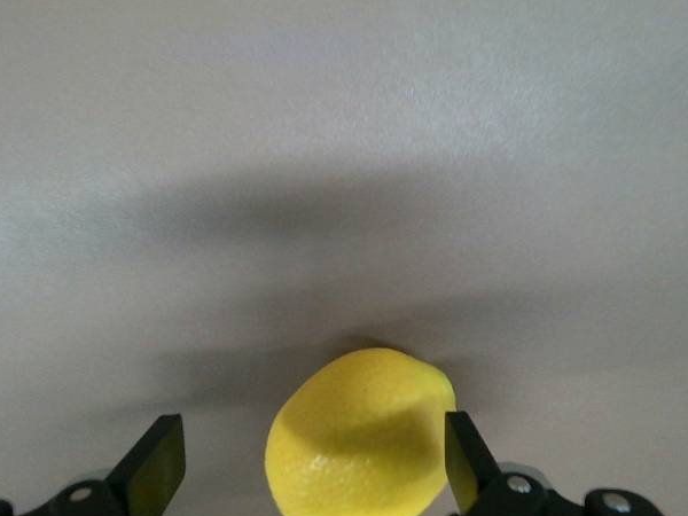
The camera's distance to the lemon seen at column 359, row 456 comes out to 0.141 m.
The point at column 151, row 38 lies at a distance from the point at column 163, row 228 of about 0.073 m.
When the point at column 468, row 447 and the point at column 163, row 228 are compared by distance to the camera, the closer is the point at column 468, row 447.
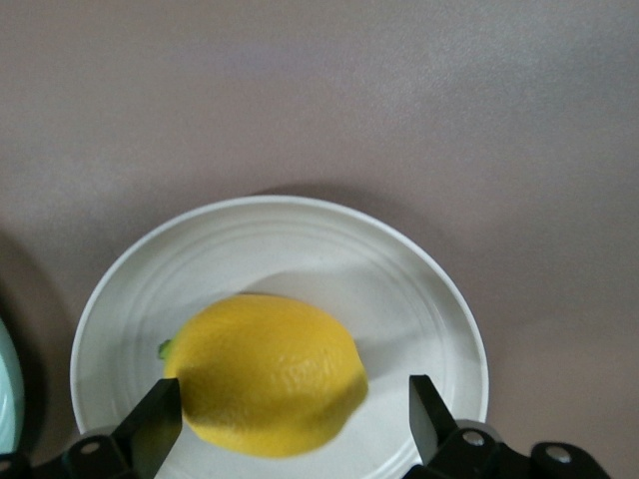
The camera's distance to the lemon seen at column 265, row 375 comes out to 0.135 m.
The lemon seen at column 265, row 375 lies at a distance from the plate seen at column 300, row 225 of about 0.069 m.
